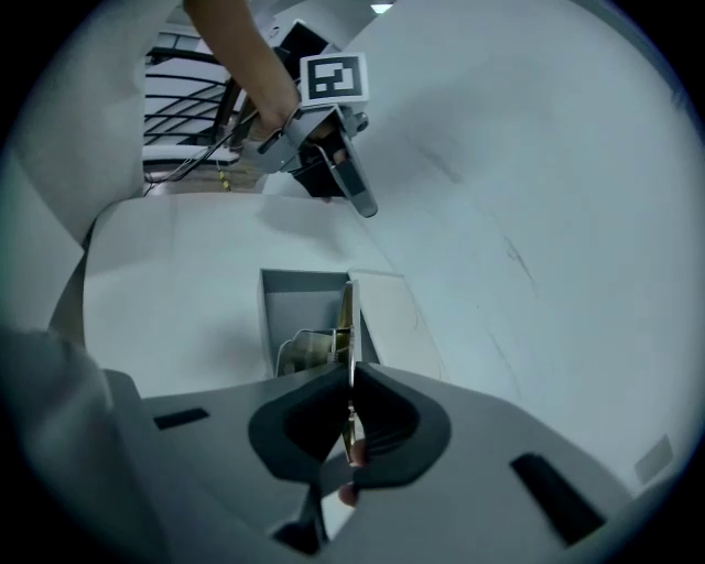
**Question:** In this picture, how far from the camera is the grey container at (289, 295)?
**Answer:** roughly 226 mm

**Question:** Give the depth of point (411, 288) relative to the camera.
**Answer:** roughly 477 mm

**Question:** How far off is point (376, 235) from whoever took this picture?
**Answer:** roughly 506 mm

**Question:** How far is point (507, 262) from me, looking through this camera?
**Answer:** roughly 312 mm

**Question:** Which is the closer of the two, point (378, 261) or point (216, 237)?
**Answer:** point (216, 237)

**Question:** what's the real distance the grey container at (289, 295) to point (411, 288)
**Answer:** roughly 362 mm

**Question:** Please report the distance between the lens and point (432, 248).
**Answer:** roughly 416 mm

**Question:** distance camera point (466, 188)
**Answer:** roughly 329 mm

